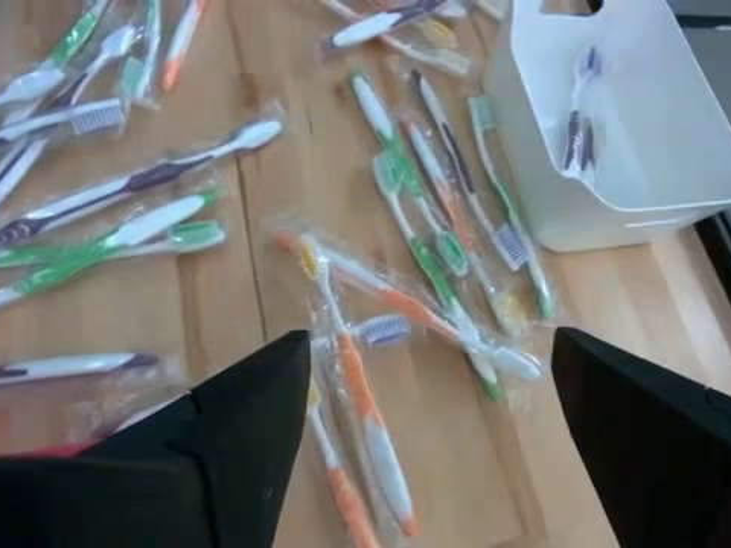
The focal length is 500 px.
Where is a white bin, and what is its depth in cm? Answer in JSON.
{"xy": [675, 174], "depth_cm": 37.8}
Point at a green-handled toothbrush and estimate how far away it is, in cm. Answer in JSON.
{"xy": [99, 245], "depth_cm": 28.3}
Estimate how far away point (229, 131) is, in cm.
34.1
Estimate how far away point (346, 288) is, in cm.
31.6
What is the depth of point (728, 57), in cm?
194.8
